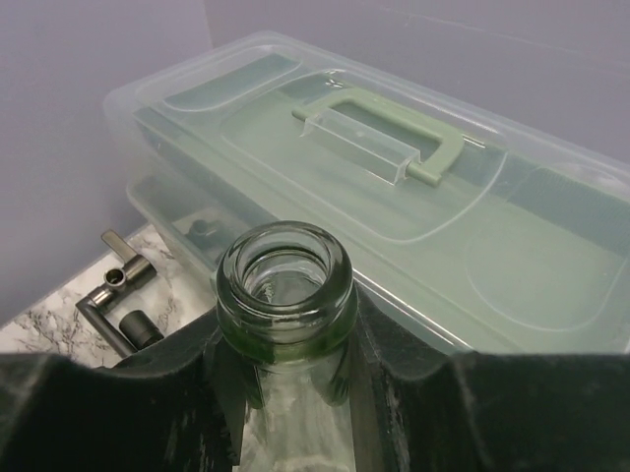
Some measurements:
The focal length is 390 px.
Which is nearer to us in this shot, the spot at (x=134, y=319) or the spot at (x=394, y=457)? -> Looks like the spot at (x=394, y=457).
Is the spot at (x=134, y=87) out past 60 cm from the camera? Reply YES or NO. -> NO
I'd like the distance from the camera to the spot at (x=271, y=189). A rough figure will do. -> Somewhere near 23 cm.
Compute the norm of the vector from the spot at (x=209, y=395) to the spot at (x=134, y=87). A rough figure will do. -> ~32 cm
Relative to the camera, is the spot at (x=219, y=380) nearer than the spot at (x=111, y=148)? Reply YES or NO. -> YES
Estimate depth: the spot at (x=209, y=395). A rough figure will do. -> I'd say 8 cm.
